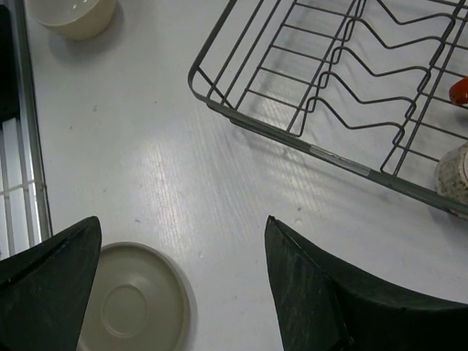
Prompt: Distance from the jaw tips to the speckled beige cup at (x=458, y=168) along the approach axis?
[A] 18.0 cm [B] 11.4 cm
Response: B

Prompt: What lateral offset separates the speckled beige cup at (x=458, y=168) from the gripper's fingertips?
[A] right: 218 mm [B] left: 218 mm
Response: A

